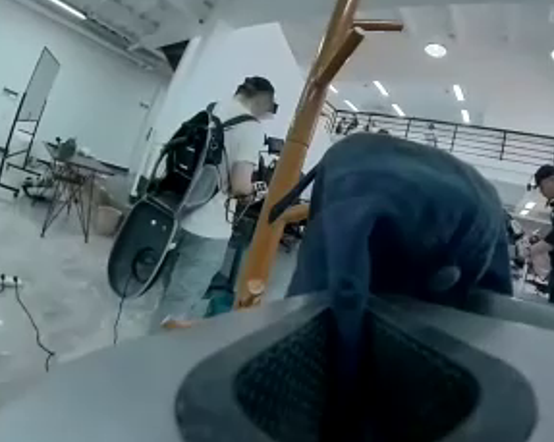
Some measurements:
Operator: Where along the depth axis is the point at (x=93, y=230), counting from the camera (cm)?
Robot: Approx. 348.6 centimetres.
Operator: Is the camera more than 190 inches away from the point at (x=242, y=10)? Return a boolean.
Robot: False
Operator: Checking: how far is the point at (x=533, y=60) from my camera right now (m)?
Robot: Approx. 4.126 metres.
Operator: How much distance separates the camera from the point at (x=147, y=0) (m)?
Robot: Approx. 3.392 metres.
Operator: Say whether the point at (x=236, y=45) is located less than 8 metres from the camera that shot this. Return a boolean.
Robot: True
